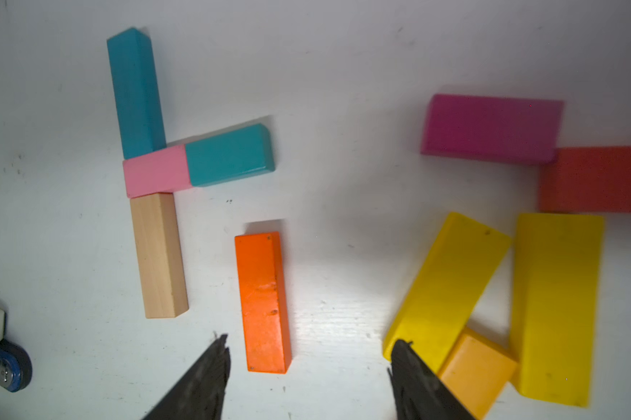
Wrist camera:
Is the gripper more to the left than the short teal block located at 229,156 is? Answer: no
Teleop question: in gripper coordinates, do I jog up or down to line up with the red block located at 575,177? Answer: up
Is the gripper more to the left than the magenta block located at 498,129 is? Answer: yes
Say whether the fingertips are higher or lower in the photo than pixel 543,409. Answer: higher
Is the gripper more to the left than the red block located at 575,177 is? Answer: yes
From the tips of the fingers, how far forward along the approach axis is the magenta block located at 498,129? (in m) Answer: 0.070 m
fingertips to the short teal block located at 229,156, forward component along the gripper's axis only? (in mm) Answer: 100 mm
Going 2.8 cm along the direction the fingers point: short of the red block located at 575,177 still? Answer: yes
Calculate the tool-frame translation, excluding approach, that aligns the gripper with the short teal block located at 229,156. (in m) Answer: 0.055 m left; 0.048 m up
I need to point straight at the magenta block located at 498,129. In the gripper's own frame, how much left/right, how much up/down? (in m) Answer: 0.096 m right; 0.069 m up
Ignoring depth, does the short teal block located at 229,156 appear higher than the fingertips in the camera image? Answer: yes
